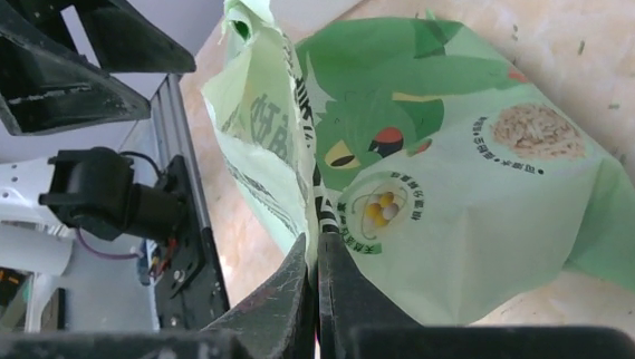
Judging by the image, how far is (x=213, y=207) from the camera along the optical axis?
1.861ft

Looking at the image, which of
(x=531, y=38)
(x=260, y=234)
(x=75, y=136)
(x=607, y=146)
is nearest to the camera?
(x=607, y=146)

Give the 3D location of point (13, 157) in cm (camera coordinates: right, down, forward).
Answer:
(-50.9, -3.7, 82.2)

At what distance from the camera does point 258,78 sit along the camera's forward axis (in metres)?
0.15

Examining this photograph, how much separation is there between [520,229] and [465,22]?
22.2cm

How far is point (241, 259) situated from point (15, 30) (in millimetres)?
294

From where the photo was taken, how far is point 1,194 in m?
0.50

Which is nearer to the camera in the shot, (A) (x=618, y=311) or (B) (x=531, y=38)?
(A) (x=618, y=311)

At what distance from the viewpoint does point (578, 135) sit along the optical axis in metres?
0.22

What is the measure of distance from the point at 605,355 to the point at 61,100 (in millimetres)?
318

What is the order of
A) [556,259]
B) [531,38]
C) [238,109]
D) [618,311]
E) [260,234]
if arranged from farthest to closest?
[260,234] → [531,38] → [618,311] → [556,259] → [238,109]

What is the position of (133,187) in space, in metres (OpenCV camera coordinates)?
(-0.213, 0.010, 0.567)

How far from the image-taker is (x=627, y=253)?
0.21 metres

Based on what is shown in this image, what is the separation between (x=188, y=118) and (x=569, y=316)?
1.918 ft

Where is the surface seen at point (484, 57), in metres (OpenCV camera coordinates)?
(0.098, -0.071, 0.277)

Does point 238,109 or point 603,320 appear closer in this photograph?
point 238,109

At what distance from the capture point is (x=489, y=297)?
7.74 inches

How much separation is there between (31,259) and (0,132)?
0.22 meters

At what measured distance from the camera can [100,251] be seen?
2.587ft

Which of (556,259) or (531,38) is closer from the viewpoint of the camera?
(556,259)

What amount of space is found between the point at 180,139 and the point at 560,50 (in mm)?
530

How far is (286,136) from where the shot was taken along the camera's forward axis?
14.6 cm

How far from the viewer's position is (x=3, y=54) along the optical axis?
27.8 centimetres
